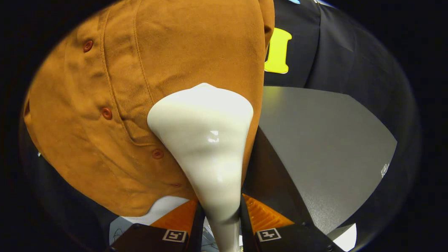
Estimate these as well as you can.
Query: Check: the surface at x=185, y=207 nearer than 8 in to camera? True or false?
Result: true
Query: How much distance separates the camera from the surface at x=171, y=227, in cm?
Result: 6.7 cm
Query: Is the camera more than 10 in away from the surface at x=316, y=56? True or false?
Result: true
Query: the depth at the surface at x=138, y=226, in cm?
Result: 5.3 cm
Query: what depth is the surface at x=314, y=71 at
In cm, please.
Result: 69.6 cm
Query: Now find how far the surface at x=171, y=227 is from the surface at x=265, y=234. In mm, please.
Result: 66 mm
